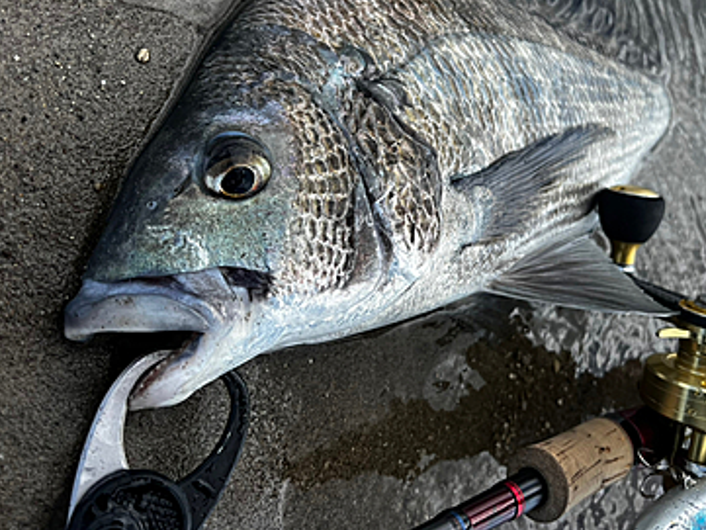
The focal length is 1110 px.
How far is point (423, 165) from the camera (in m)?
0.368
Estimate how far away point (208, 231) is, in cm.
31.7
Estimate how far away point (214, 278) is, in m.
0.318
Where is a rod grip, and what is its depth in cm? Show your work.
Location: (575, 464)
Endpoints: (529, 513), (628, 437)
Apparent span = √((628 − 529)² + (513 − 437)²) = 125 px
Physical span ≈ 4.5 cm
Depth = focal length × physical span / apparent span = 1110 × 4.5 / 125 = 40.0 cm
